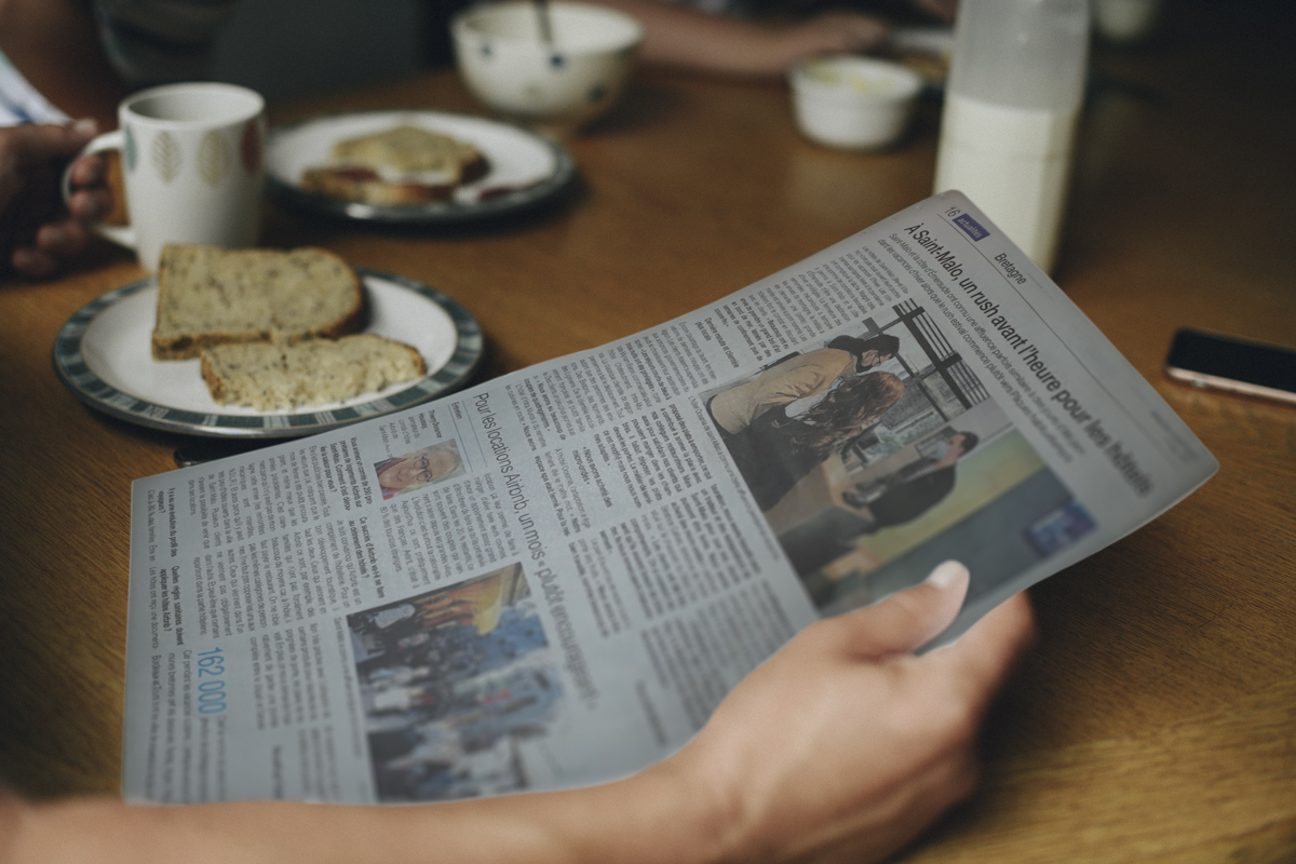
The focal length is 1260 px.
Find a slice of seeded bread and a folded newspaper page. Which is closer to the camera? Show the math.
Slice of seeded bread: pixel (306, 369), depth ≈ 60.4 cm
Folded newspaper page: pixel (629, 527), depth ≈ 49.7 cm
Compare the depths: 49.7 < 60.4
Closer to the camera: folded newspaper page
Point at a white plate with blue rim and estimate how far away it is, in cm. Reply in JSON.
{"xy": [181, 388], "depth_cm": 60.0}
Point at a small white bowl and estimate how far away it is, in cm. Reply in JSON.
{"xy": [853, 99], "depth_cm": 93.6}
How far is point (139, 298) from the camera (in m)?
0.66
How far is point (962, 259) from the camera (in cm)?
54.4
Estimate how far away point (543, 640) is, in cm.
46.1
